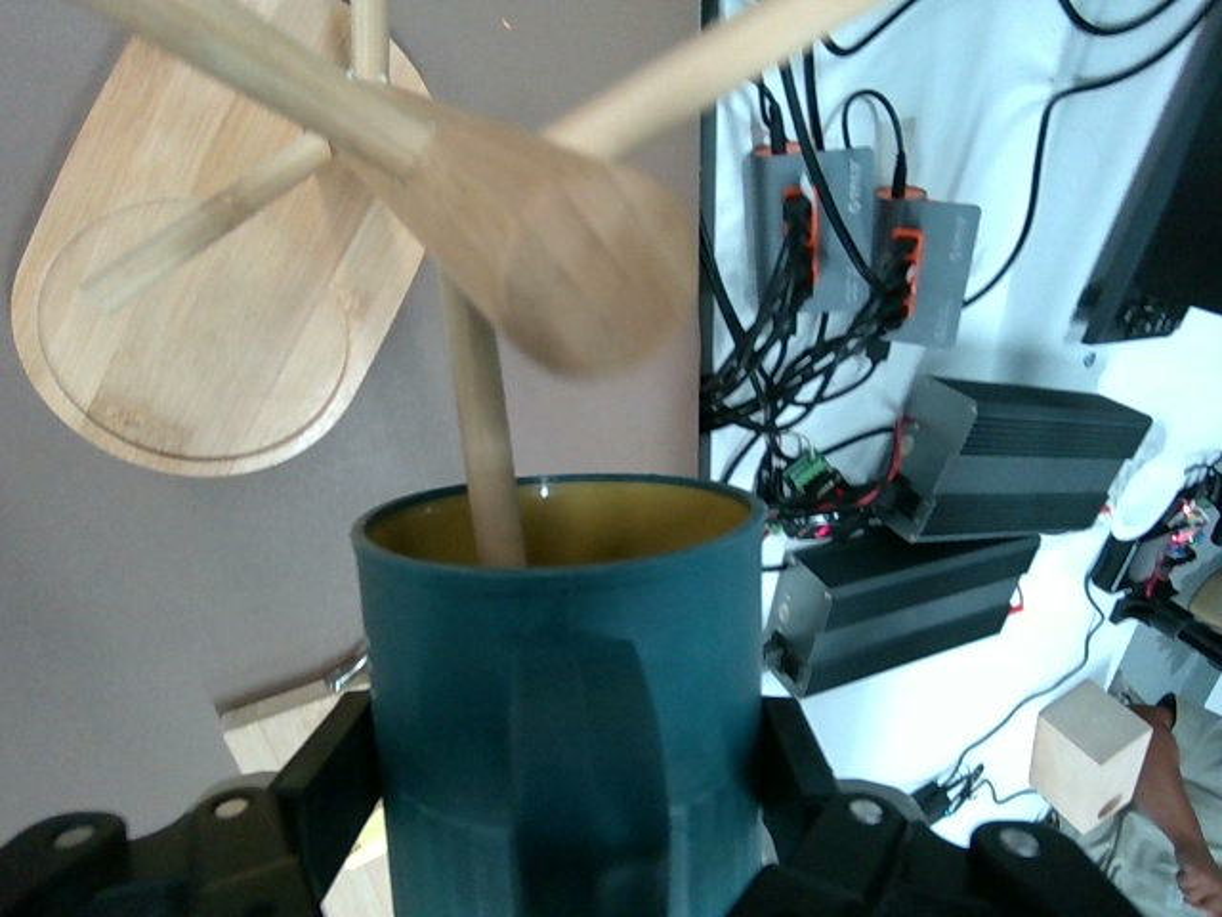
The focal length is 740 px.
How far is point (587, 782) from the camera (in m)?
0.092
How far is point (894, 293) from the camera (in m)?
0.453
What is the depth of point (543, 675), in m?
0.100
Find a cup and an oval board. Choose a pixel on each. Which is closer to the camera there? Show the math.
Cup: pixel (554, 671), depth ~ 10.0 cm
Oval board: pixel (212, 289), depth ~ 31.6 cm
Compare the depths: 10.0 < 31.6
Closer: cup
